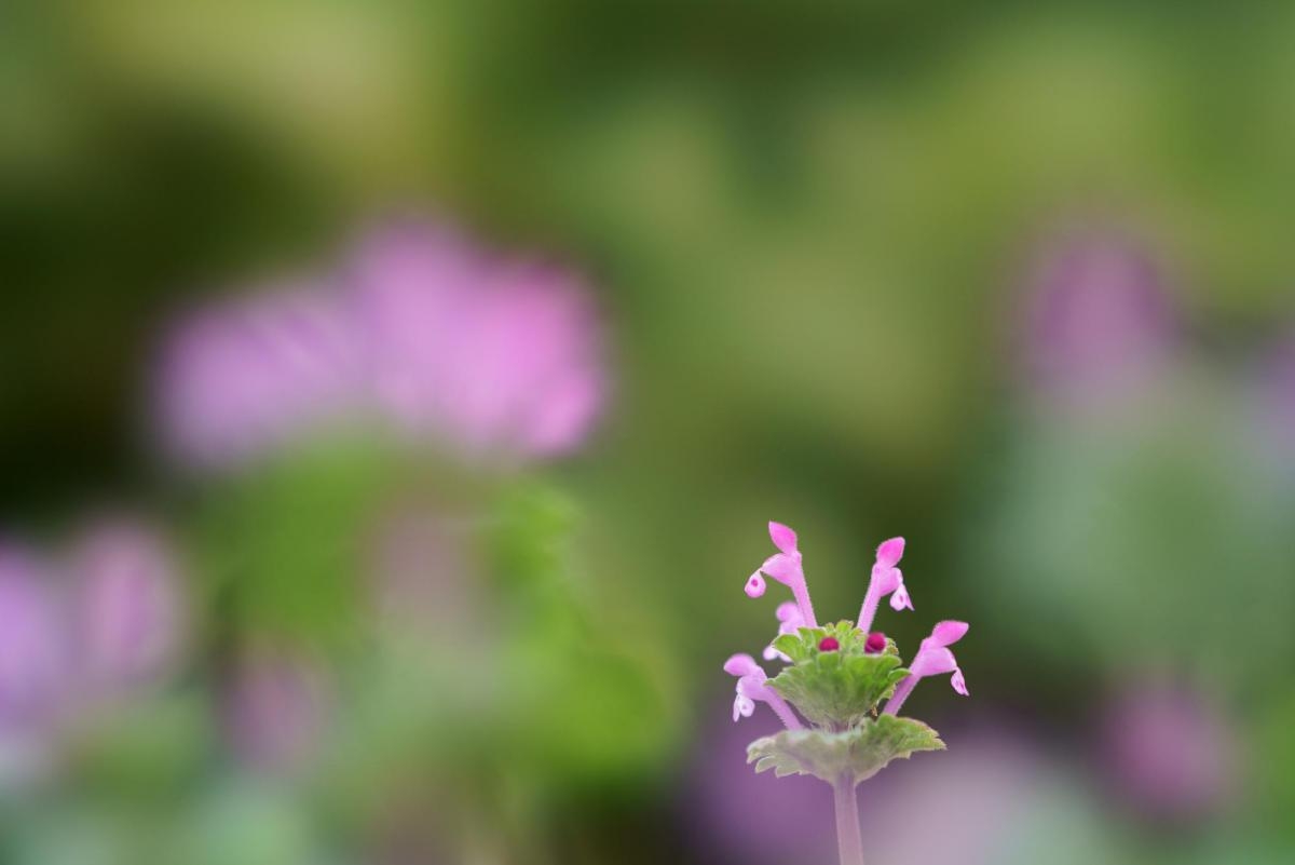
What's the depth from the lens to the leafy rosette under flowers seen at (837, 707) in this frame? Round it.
It's roughly 22 centimetres from the lens.

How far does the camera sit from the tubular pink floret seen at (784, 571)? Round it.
The tubular pink floret seen at (784, 571) sits about 24 centimetres away.

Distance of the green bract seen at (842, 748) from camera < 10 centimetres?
No

